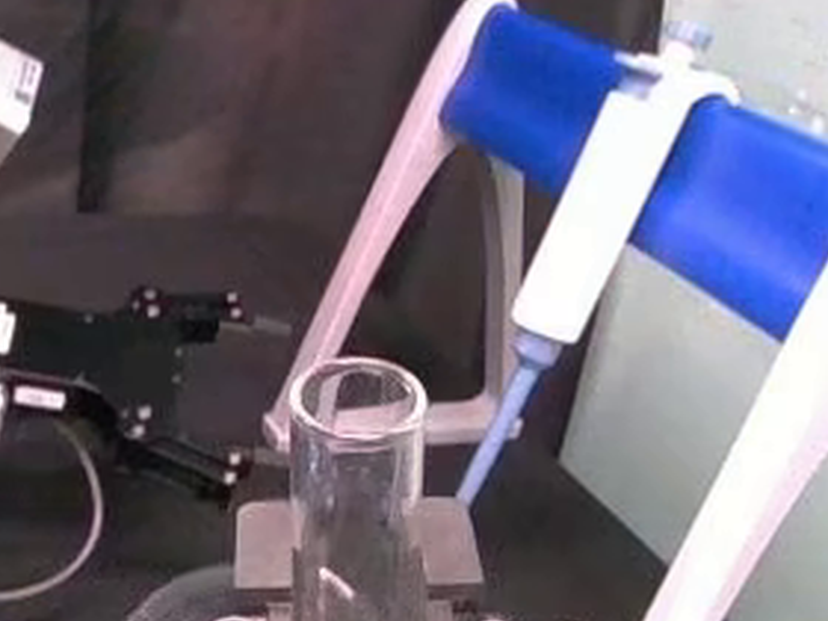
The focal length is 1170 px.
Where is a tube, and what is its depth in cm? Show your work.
Location: (359, 548)
Endpoints: (290, 571), (423, 568)
Size in the image = √((423 - 290)² + (571 - 568)²) = 133 px
Real size ≈ 1.6 cm
Distance from the camera = focal length · real size / size in the image = 1170 · 1.6 / 133 = 14.1 cm
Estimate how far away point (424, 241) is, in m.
1.072
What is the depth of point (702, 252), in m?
0.447
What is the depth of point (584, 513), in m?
0.664
